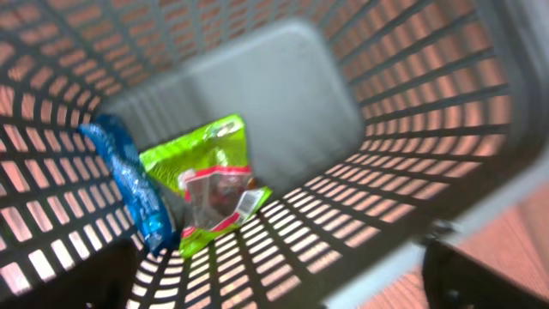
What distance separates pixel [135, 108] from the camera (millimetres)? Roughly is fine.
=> about 381 mm
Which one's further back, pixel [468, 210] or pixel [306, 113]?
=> pixel [306, 113]
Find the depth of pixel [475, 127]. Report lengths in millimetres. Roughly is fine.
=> about 263 mm
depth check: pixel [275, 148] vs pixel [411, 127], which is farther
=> pixel [275, 148]
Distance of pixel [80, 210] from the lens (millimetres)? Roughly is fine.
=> about 263 mm
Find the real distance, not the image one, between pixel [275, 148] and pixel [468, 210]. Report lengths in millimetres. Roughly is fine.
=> about 266 mm
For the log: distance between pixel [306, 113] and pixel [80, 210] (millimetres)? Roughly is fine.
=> about 311 mm
